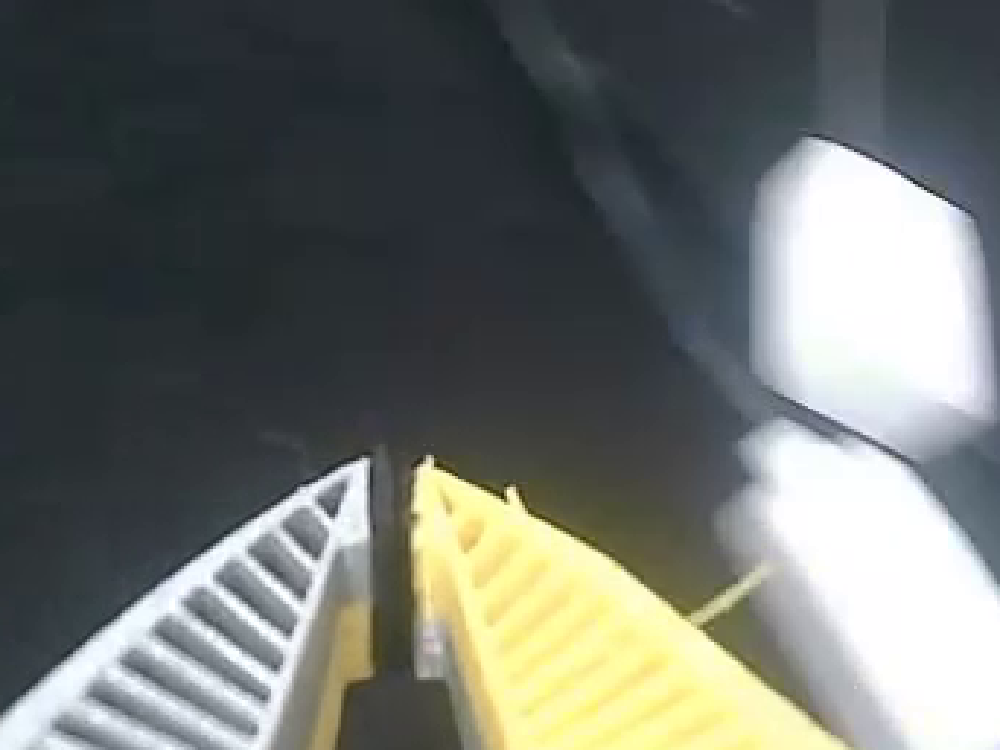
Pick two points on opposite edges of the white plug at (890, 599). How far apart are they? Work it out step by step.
Real size: about 3.3 cm
Endpoints: (796, 663), (970, 546)
Size in the image = sqrt((970 - 796)^2 + (663 - 546)^2) = 210 px
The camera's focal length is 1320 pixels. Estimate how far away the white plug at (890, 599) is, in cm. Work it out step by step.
Depth = focal length * real size / size in the image = 1320 * 3.3 / 210 = 20.7 cm
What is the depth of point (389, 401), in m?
0.21
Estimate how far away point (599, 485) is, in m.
0.21
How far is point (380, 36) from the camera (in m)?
0.24
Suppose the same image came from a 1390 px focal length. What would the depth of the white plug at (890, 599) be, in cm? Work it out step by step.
Depth = focal length * real size / size in the image = 1390 * 3.3 / 210 = 21.8 cm
